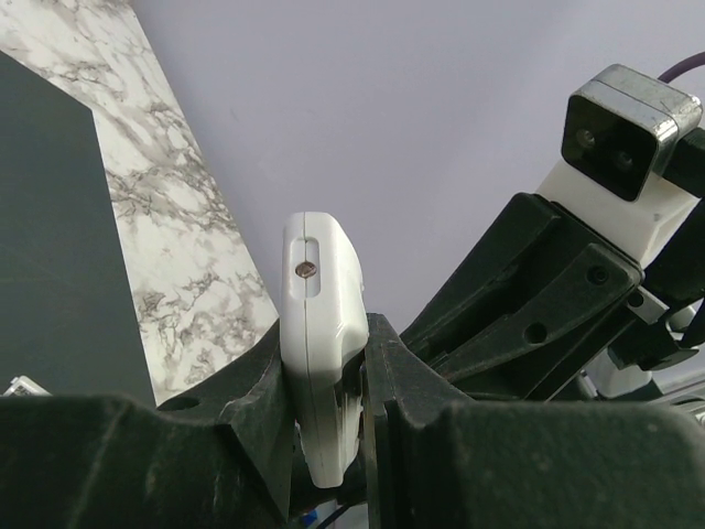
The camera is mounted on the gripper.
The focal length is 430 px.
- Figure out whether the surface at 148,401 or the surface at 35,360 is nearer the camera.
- The surface at 35,360
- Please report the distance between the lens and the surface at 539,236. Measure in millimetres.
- 184 mm
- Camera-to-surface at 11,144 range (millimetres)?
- 302 mm
